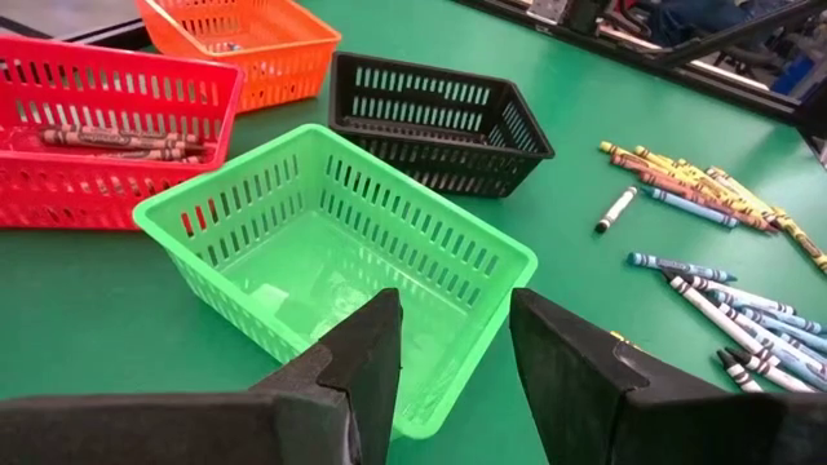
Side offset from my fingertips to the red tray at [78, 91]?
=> left: 8.8 in
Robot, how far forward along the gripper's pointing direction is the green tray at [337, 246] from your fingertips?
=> approx. 5.7 in
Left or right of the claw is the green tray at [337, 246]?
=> left
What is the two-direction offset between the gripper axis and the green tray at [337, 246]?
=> left: 2.3 in, down: 1.6 in
